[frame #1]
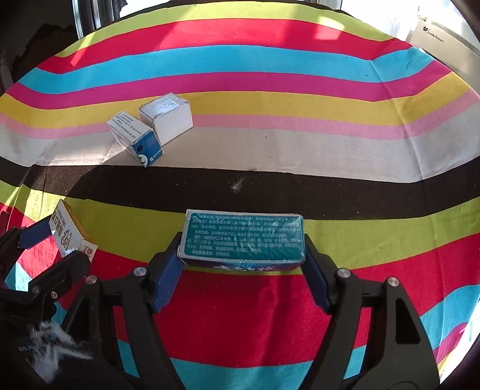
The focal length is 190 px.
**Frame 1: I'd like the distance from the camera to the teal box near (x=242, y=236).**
3.6 inches.

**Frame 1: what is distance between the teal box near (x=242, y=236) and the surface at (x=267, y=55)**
10.8 inches.

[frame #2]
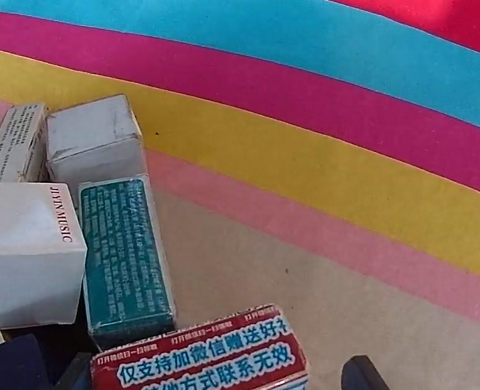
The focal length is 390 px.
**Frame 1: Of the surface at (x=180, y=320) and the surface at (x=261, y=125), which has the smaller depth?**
The surface at (x=180, y=320).

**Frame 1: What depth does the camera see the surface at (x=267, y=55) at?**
9.3 inches.

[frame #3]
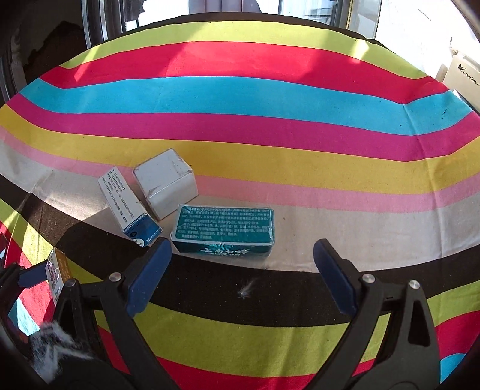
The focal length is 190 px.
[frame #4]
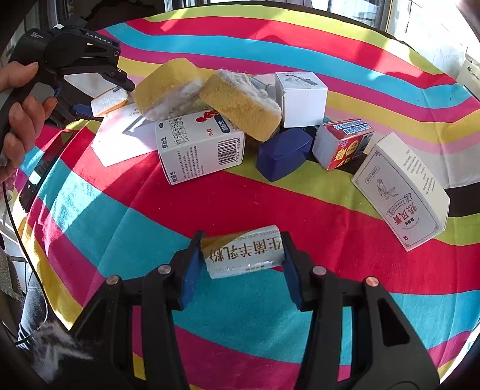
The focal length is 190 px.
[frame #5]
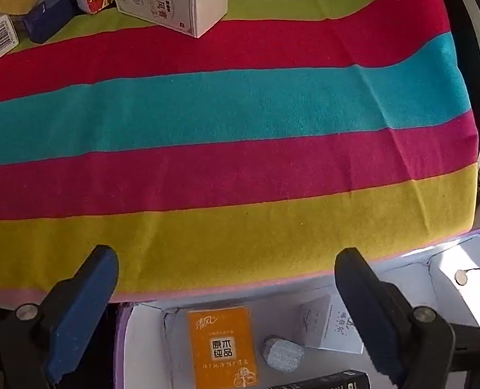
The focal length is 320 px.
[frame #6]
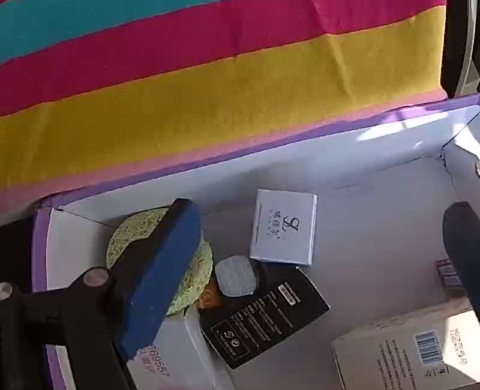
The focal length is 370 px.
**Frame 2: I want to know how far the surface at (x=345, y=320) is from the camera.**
5.7 inches.

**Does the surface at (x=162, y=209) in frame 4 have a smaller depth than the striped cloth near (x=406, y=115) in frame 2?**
Yes.

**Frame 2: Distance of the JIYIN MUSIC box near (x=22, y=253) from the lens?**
4.2 inches.

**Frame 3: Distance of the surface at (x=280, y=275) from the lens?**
4.9 inches.

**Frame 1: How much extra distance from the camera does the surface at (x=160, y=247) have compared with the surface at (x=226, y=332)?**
1.2 inches.

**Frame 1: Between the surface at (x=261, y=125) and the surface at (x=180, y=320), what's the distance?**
7.5 inches.

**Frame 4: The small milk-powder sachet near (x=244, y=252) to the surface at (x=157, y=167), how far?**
4.8 inches.

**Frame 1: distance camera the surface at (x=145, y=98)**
8.7 inches.

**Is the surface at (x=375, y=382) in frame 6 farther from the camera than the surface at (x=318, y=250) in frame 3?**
Yes.

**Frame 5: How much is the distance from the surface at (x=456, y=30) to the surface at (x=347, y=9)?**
4.3 inches.

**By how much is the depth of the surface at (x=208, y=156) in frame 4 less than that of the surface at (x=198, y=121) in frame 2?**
3.0 inches.

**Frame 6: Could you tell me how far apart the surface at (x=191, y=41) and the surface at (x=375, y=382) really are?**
9.2 inches.

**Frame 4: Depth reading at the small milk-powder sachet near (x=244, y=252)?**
3.8 inches.

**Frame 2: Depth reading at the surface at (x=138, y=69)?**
9.8 inches.

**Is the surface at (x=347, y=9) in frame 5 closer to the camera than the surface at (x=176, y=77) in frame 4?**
No.

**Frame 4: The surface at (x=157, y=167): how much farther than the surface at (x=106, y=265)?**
2.3 inches.

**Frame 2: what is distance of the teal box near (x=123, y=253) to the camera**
5.2 inches.

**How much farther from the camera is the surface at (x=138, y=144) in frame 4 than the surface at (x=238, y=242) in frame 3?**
2.0 inches.

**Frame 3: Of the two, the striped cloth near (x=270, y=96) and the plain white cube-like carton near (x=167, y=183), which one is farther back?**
The striped cloth.

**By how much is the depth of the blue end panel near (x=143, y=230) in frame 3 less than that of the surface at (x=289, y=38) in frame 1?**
4.3 inches.

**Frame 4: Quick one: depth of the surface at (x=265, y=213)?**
5.5 inches.

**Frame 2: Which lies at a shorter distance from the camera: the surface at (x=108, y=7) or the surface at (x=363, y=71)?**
The surface at (x=363, y=71).

